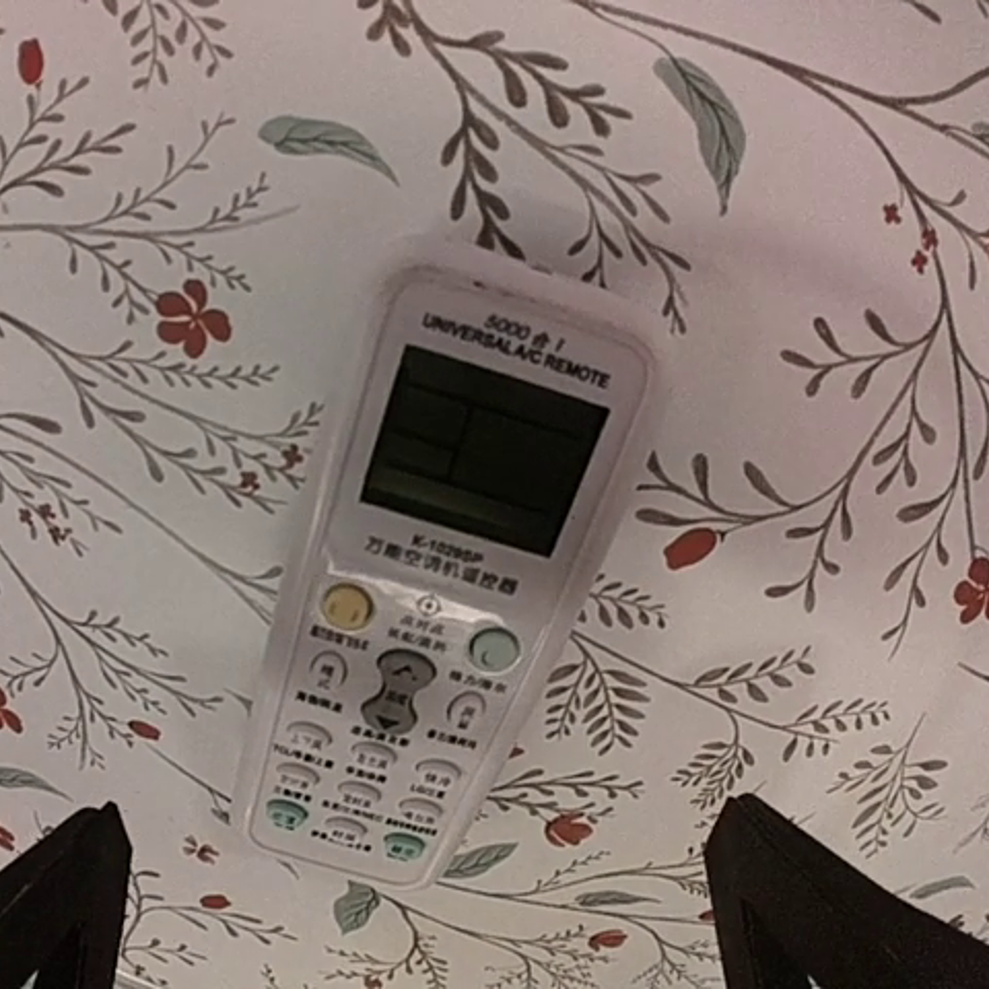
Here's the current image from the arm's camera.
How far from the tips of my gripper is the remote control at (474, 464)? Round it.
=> 6 cm
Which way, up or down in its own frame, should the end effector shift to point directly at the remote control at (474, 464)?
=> up
